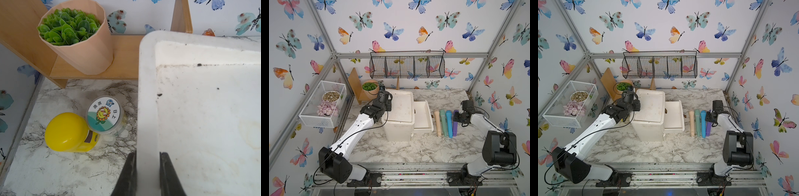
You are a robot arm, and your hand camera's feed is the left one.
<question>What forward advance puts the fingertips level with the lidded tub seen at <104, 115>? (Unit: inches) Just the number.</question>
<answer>6.4</answer>
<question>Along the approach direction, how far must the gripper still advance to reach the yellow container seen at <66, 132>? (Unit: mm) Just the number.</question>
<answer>117</answer>
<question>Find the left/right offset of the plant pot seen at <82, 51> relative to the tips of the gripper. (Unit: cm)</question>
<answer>left by 12.2</answer>
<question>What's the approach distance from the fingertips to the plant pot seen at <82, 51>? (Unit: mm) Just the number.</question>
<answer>181</answer>
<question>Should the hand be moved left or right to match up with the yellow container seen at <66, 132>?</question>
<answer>left</answer>
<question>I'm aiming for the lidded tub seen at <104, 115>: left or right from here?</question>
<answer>left</answer>
